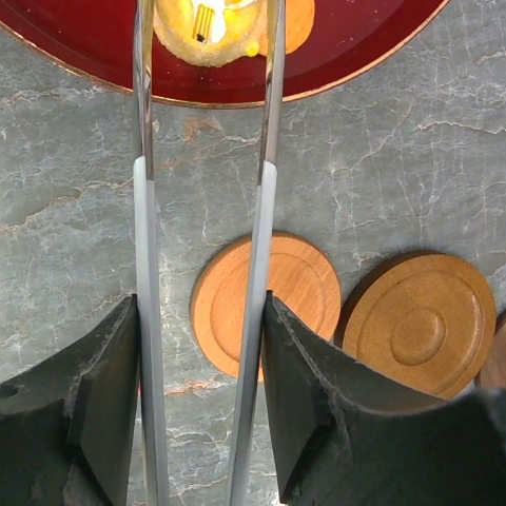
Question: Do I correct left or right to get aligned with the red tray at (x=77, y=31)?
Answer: That's left.

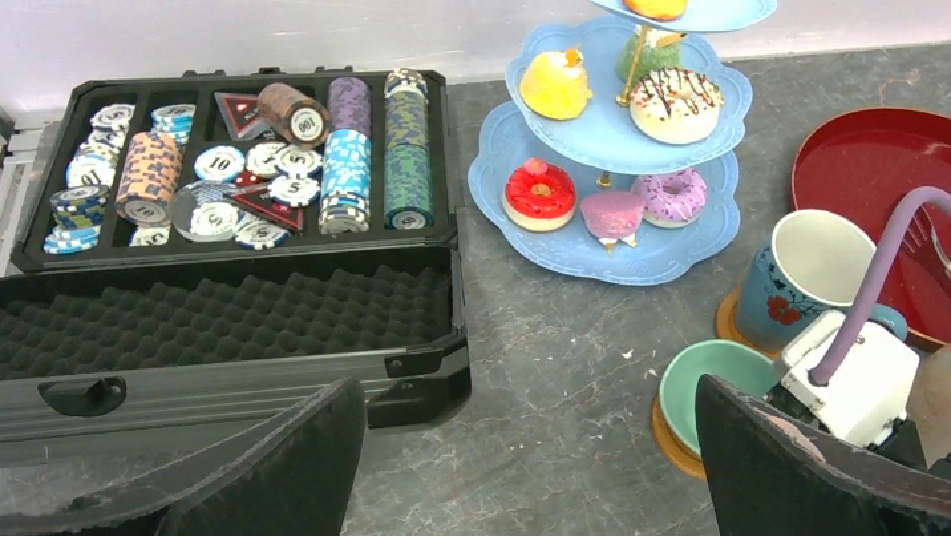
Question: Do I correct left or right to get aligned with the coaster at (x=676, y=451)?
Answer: That's right.

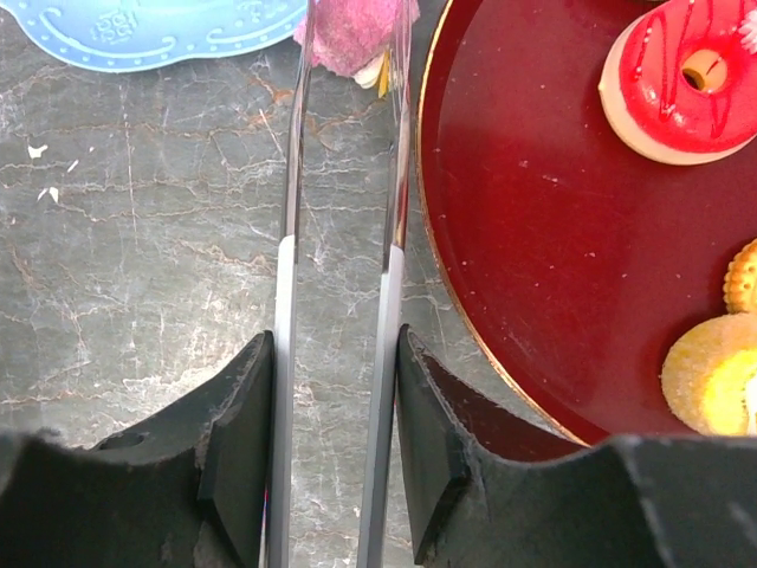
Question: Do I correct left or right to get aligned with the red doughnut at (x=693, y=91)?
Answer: That's right.

